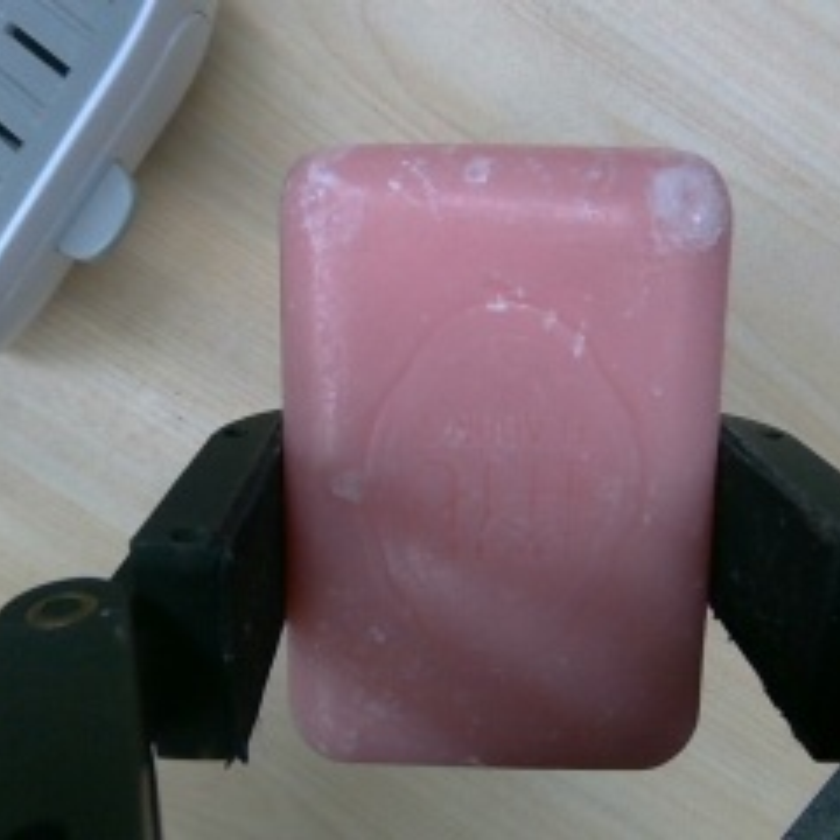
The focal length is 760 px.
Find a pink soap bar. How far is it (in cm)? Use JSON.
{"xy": [498, 460], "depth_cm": 8.4}
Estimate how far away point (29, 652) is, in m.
0.06
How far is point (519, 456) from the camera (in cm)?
8.4
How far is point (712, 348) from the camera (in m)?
0.08
